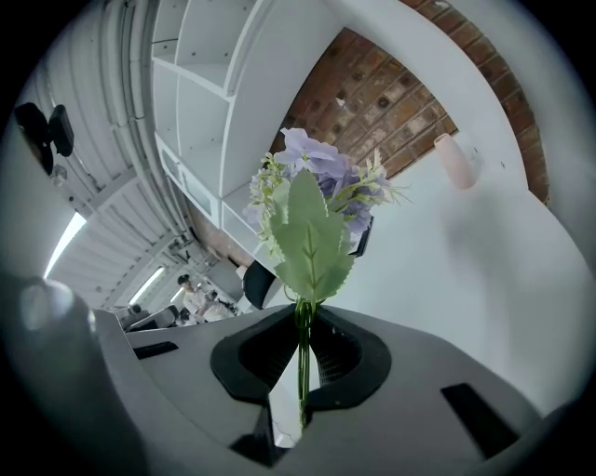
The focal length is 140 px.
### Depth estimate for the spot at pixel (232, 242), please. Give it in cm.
That's 181.5 centimeters.

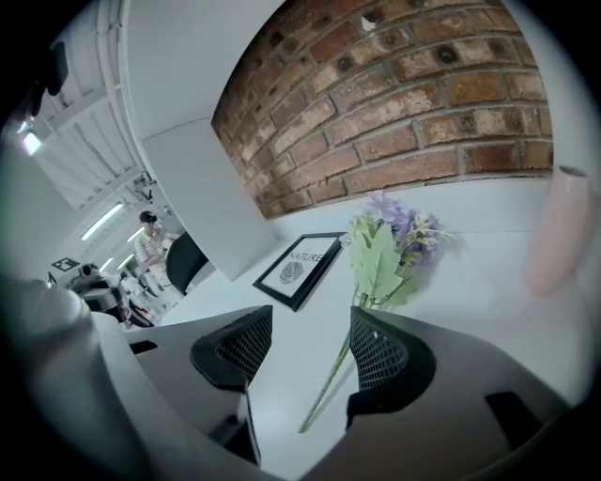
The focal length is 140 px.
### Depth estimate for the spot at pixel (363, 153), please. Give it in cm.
That's 25.4 centimeters.

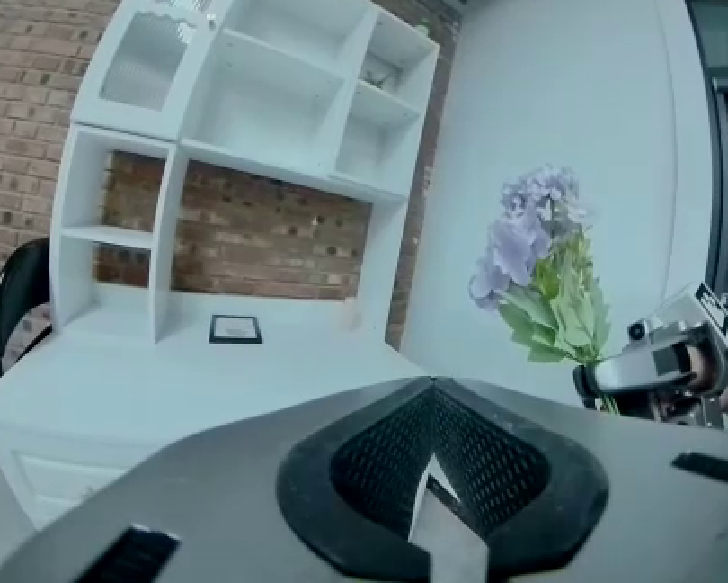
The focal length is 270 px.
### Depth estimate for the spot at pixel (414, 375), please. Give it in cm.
That's 77.7 centimeters.

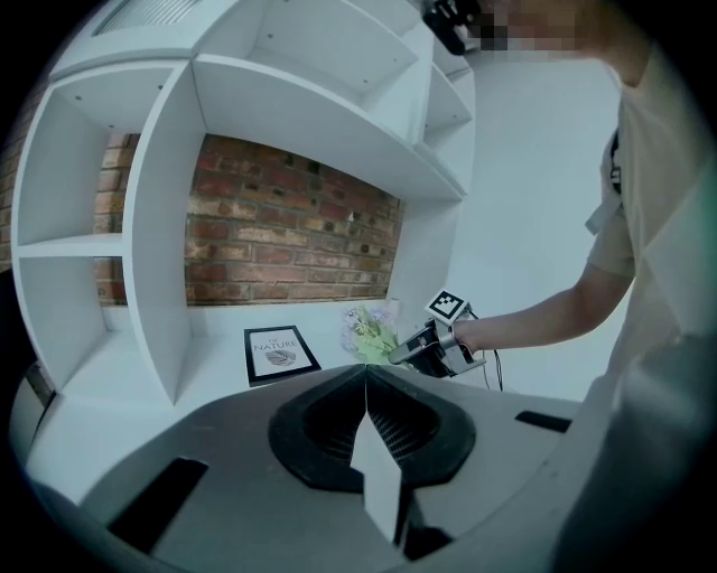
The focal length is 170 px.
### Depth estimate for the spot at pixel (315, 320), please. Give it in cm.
That's 53.7 centimeters.

